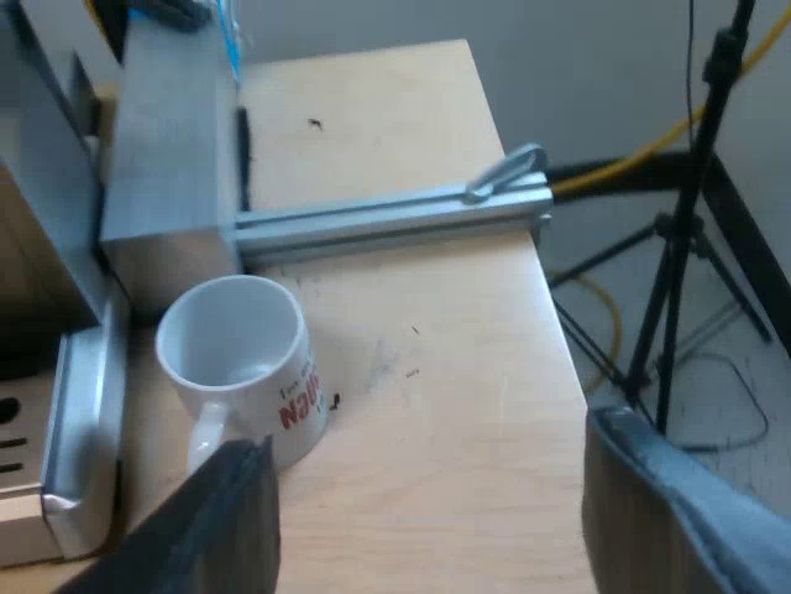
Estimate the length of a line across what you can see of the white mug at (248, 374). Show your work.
Physical size ≈ 7.7 cm
Endpoints: (178, 394), (313, 356)
Size in pixels = √((313 − 178)² + (394 − 356)²) = 140 px
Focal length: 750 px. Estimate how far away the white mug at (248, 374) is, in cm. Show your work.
Distance = focal length × physical size / size in pixels = 750 × 7.7 / 140 = 41.2 cm
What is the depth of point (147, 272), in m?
0.519
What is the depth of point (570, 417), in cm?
48.6
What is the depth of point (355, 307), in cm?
55.4
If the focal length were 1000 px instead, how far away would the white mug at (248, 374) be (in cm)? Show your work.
Distance = focal length × physical size / size in pixels = 1000 × 7.7 / 140 = 55.0 cm
